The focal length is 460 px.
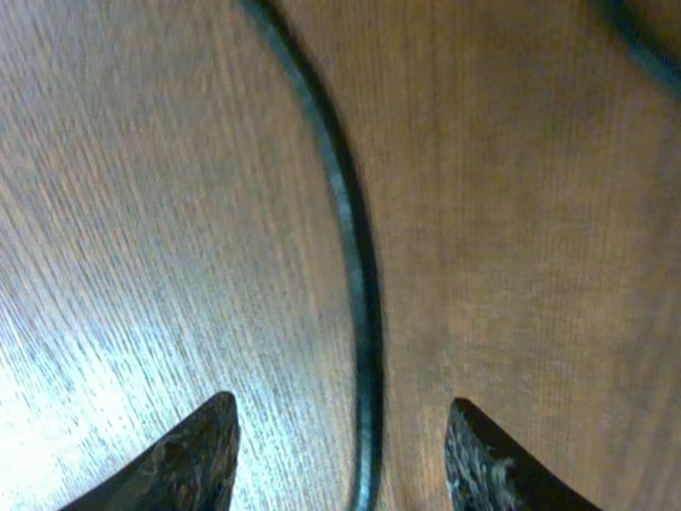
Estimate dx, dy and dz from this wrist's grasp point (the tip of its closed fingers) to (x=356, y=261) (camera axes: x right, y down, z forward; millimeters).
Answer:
(4, -32, 44)

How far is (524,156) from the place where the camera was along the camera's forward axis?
4.85 inches

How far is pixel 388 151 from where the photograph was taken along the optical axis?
0.125m

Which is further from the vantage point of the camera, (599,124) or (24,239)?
(24,239)

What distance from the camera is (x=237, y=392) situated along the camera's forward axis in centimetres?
16.3

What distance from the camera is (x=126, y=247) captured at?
0.467 ft

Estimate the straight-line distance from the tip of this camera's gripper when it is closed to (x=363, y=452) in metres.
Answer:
0.086

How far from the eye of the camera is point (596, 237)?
0.431 feet

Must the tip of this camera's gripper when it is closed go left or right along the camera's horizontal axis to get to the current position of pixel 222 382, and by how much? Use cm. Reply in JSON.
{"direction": "left", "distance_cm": 4.3}

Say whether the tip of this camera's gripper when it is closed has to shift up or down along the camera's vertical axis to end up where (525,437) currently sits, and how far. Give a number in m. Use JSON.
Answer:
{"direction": "down", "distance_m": 0.032}

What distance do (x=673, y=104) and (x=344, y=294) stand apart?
10.3 centimetres

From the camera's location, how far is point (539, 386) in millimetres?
155

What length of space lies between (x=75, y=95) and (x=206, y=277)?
0.061 meters

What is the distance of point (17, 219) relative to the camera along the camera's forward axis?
0.141 m

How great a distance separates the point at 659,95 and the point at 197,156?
12.3 cm

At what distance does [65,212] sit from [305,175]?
0.074 meters

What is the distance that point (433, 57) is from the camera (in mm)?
114

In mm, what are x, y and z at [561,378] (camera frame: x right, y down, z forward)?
(74, 41, 153)

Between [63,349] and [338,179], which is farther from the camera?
[63,349]

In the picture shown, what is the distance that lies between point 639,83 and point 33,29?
15.4 cm

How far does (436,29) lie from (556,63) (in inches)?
1.24

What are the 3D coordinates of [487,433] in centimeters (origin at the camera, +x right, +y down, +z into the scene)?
(2.4, 2.9, 7.5)

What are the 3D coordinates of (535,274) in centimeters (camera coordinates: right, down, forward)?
(5.9, 0.6, 13.8)

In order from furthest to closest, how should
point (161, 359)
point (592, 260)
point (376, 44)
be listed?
1. point (161, 359)
2. point (592, 260)
3. point (376, 44)

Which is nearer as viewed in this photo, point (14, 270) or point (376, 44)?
point (376, 44)

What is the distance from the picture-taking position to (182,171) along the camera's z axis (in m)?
0.131

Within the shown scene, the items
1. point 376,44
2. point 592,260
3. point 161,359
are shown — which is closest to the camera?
point 376,44
